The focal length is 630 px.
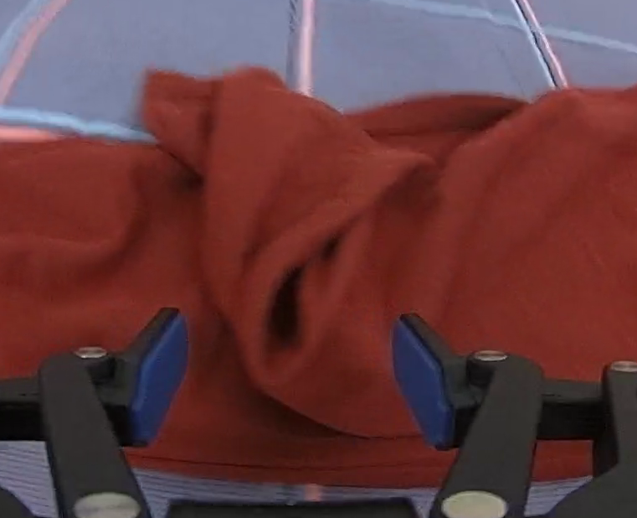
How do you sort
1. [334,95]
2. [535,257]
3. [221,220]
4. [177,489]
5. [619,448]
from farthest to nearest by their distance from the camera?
1. [334,95]
2. [535,257]
3. [221,220]
4. [177,489]
5. [619,448]

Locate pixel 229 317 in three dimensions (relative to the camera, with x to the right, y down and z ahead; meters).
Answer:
(-0.027, 0.018, 0.192)

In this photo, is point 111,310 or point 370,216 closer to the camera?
point 111,310

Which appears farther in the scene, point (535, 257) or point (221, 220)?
point (535, 257)

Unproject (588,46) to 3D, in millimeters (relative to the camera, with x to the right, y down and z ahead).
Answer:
(183, -137, 374)

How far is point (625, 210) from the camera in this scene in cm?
25.5

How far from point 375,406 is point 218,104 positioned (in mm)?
128

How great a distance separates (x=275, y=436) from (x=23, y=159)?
14.1 centimetres

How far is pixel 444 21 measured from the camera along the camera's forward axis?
0.36 meters

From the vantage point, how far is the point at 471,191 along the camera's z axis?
23.6 centimetres

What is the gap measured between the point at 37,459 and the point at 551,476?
0.15 m

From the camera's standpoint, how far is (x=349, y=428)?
0.577ft

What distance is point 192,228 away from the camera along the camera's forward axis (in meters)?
0.22

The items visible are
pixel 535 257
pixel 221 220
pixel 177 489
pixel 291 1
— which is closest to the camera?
pixel 177 489

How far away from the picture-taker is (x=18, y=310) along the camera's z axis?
6.70 inches

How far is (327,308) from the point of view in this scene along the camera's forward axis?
0.624 ft

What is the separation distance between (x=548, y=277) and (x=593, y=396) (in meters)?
0.14

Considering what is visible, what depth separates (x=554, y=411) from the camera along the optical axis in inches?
3.73

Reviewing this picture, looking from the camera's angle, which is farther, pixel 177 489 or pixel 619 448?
pixel 177 489

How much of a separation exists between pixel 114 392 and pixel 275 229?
0.12 meters

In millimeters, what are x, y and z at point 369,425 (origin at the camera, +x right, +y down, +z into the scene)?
(15, 49, 178)

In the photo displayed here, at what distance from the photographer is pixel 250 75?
24.4 centimetres

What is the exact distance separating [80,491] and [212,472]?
4.43 inches
